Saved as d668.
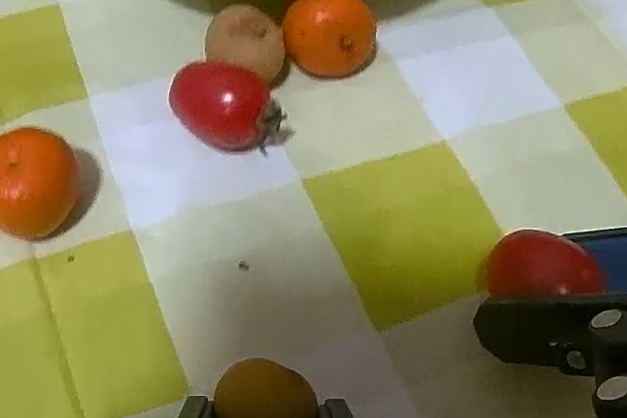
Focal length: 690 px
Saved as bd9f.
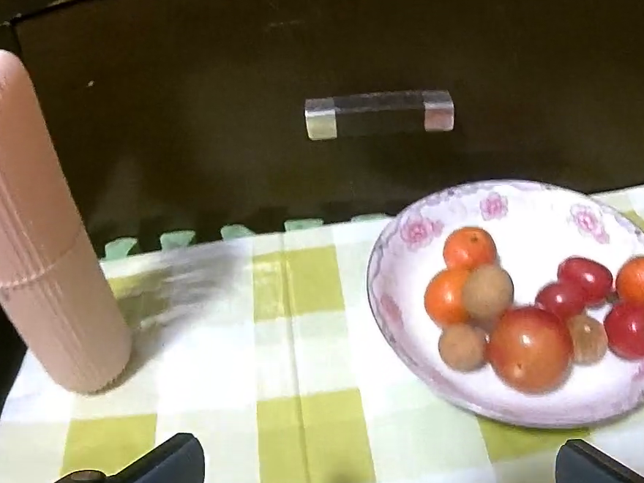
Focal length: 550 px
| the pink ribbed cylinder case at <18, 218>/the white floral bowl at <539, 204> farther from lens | The white floral bowl |
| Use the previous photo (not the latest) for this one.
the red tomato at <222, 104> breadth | 36 mm |
